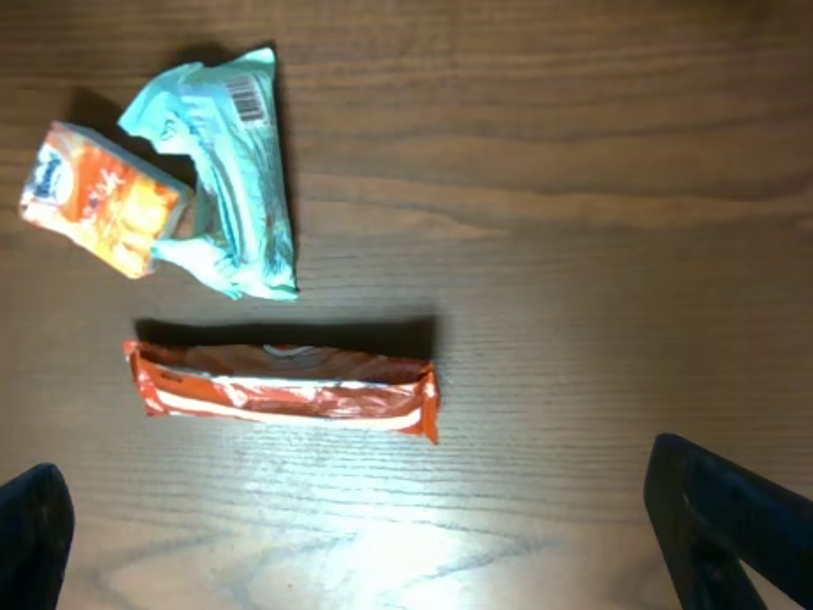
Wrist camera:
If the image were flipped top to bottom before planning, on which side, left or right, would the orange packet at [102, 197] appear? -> Left.
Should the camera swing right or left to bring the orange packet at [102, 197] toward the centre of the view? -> Left.
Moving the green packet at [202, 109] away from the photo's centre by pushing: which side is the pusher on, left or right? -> Right.
